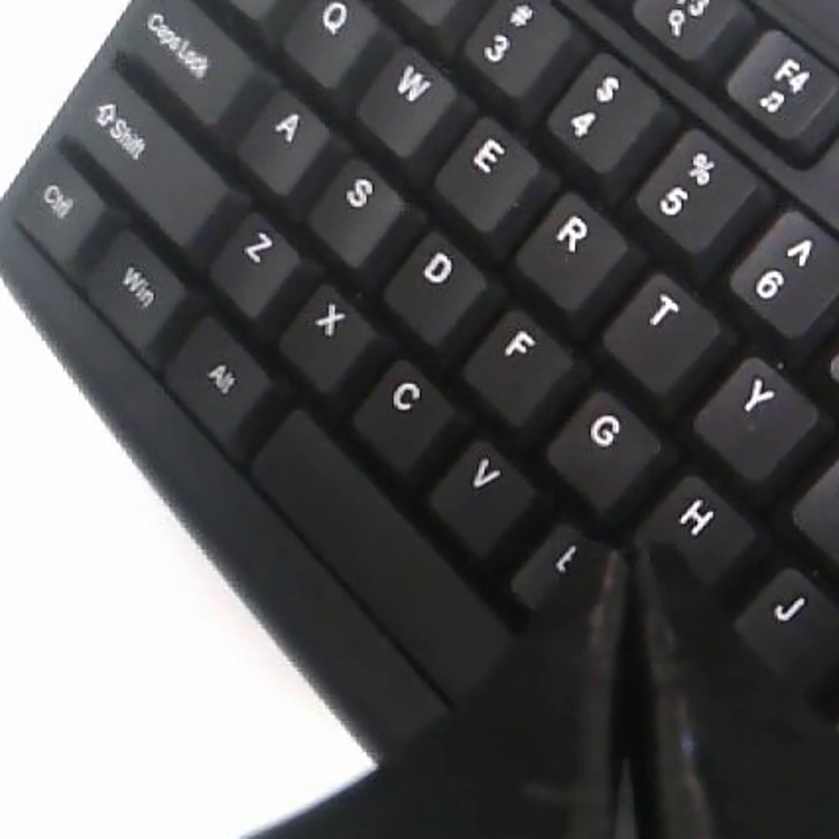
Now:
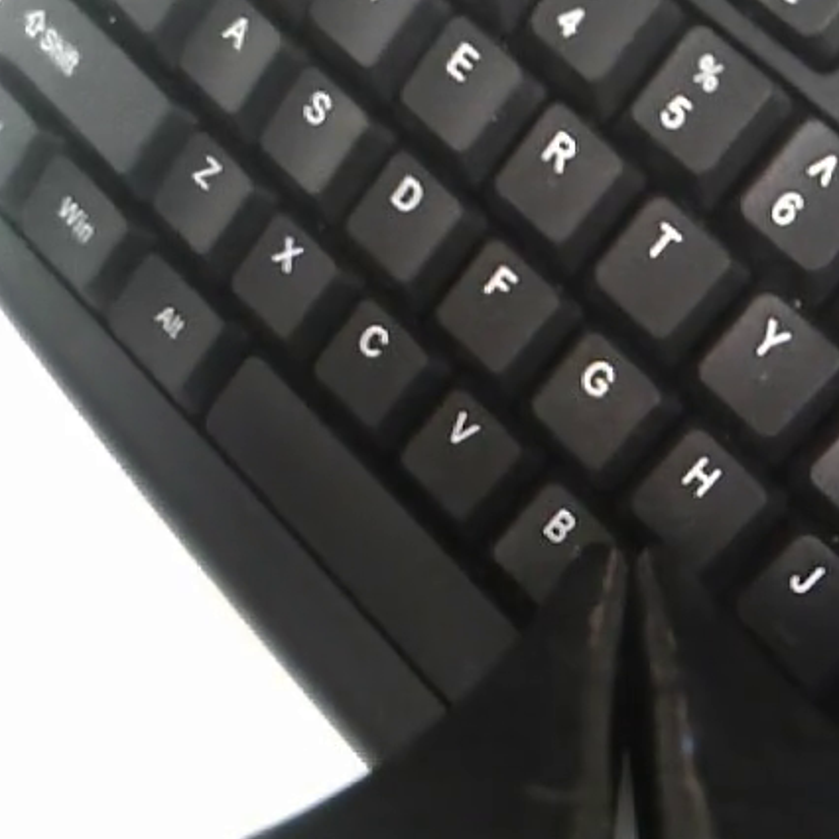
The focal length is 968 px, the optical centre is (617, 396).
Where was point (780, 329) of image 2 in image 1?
[765, 388]
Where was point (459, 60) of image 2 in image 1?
[486, 154]
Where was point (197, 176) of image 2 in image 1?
[250, 250]
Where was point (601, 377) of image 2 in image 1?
[608, 428]
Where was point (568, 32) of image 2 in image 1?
[580, 132]
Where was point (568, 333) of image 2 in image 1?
[578, 390]
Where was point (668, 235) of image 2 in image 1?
[667, 306]
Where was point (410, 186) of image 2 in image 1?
[441, 261]
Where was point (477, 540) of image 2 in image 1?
[496, 574]
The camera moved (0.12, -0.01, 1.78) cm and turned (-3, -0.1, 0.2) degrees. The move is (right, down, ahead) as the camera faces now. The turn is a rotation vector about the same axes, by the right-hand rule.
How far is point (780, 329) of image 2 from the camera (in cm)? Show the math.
In image 1: (765, 388)
Lens distortion: small
With the camera's turn undone = (765, 388) rotated by (3, 0.1, -0.2) degrees = (767, 337)
Parallax in x = 767 - 780 = -13 px
Pixels from centre = 767 - 617 = 150 px
Depth = (focal length × move right - pixels from centre × move ahead) / parallax = (968 × 0.12 - 150 × 1.78) / (-13) = (116.16 - 267) / (-13) = -150.84 / (-13) = 11.6 cm
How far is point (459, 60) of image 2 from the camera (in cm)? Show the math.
In image 1: (486, 154)
Lens distortion: small
With the camera's turn undone = (486, 154) rotated by (3, 0.1, -0.2) degrees = (485, 100)
Parallax in y = 100 - 60 = 40 px
Pixels from centre = 100 - 396 = -296 px
Depth = (focal length × move down - pixels from centre × move ahead) / parallax = (968 × (-0.01) - (-296) × 1.78) / 40 = (-9.68 - (-526.88)) / 40 = 517.2 / 40 = 12.9 cm
